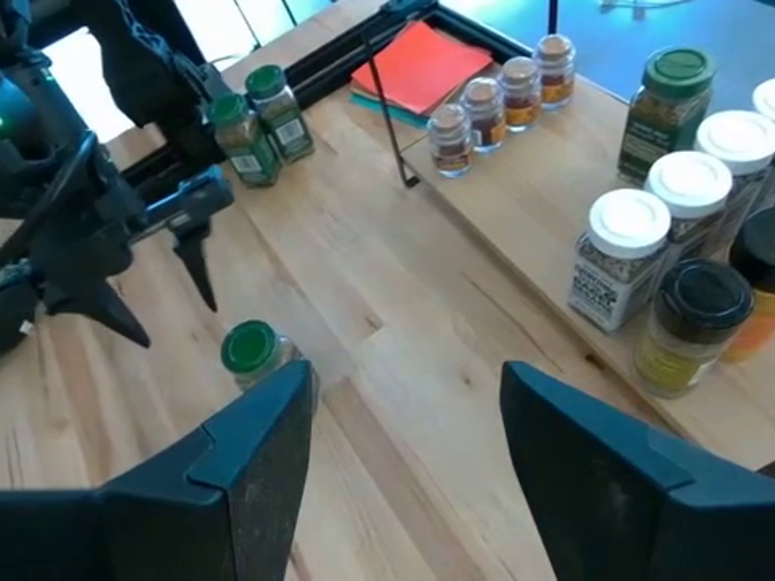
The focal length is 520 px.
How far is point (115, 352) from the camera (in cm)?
55.7
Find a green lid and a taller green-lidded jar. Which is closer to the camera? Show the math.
Green lid: pixel (678, 66), depth ~ 36.3 cm
Taller green-lidded jar: pixel (270, 91), depth ~ 56.7 cm
Compare the depths: 36.3 < 56.7
Answer: green lid
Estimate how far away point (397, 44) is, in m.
0.684
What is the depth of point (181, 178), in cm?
66.7
